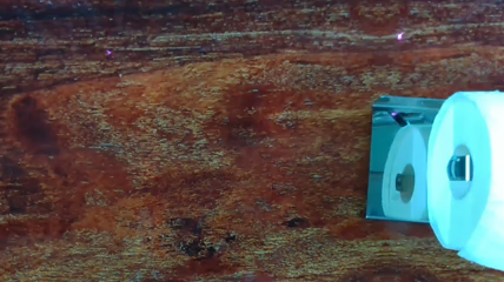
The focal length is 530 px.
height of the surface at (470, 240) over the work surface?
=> 0.096 m
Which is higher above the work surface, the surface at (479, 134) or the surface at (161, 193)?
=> the surface at (479, 134)
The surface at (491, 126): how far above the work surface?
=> 0.113 m
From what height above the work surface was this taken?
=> 0.444 m
